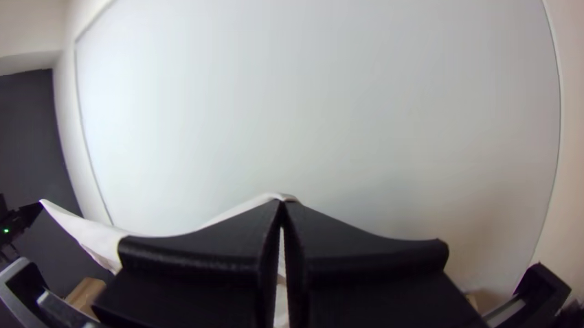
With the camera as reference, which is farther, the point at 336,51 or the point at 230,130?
the point at 230,130

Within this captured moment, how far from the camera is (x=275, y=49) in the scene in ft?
1.547

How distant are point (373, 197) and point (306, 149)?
19.2cm

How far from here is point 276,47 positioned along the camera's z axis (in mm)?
470

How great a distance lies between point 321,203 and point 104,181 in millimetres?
987

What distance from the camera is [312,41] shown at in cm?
44.5

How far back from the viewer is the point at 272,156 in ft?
1.816

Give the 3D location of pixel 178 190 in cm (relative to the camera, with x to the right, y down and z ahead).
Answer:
(-35.2, 8.8, 67.8)

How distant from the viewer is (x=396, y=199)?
0.506 m

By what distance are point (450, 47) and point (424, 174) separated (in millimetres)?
284

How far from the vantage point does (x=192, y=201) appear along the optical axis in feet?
2.216

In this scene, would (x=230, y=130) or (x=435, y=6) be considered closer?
(x=435, y=6)

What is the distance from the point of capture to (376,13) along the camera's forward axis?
387 mm

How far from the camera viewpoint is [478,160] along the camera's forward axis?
42.3 centimetres

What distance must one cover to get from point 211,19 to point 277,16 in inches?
7.03

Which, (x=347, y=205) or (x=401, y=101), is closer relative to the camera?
(x=401, y=101)

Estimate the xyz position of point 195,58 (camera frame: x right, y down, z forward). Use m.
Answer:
(-0.250, -0.271, 0.532)
